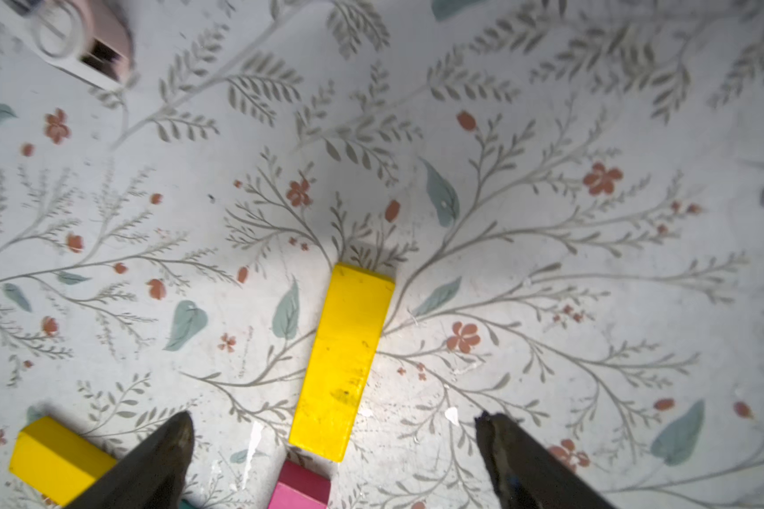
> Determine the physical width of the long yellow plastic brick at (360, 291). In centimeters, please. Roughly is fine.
About 3 cm.
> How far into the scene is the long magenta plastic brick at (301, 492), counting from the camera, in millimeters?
About 153 mm.
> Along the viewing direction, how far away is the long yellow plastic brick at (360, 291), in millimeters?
About 137 mm.
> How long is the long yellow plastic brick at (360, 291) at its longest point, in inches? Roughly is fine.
About 4 in.
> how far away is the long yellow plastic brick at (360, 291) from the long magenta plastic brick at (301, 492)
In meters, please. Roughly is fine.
About 0.10 m.
